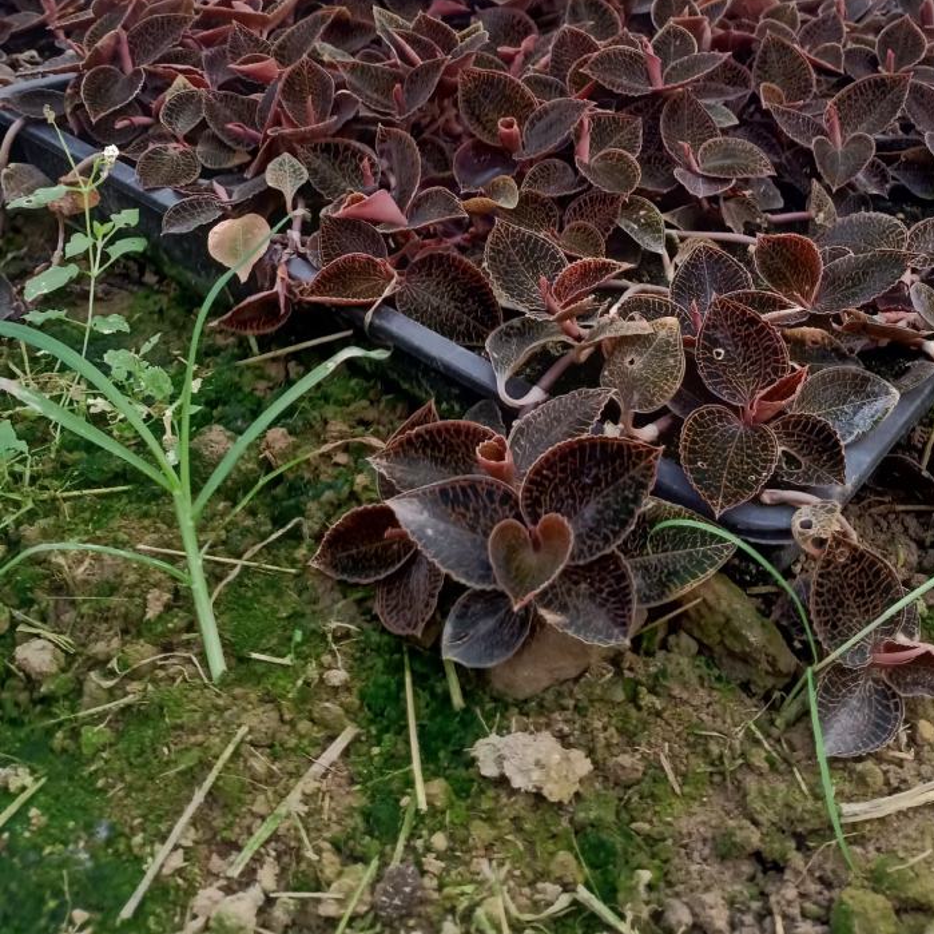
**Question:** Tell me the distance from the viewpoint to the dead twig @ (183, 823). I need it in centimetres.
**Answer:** 49.3

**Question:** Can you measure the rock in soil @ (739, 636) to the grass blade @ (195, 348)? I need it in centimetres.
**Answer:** 21.8

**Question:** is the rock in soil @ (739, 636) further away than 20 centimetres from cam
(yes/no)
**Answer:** yes

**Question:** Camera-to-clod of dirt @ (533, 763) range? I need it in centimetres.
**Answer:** 51.4

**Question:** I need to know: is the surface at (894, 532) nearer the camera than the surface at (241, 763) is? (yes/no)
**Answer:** no

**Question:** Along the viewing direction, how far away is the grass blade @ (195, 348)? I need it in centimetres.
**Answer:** 58.0

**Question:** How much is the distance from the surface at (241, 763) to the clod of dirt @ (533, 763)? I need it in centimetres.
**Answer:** 9.3

